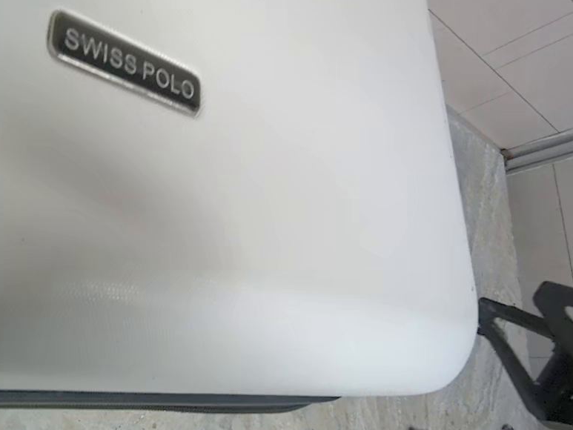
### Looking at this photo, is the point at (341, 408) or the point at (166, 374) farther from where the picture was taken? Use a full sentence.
Of the two, the point at (341, 408) and the point at (166, 374), the farther is the point at (341, 408).

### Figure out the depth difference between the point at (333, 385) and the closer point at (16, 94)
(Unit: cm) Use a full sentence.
The difference in camera distance, the point at (333, 385) minus the point at (16, 94), is 10.2 centimeters.

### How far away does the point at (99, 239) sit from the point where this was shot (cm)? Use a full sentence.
Relative to the camera, the point at (99, 239) sits at a depth of 13.9 centimeters.

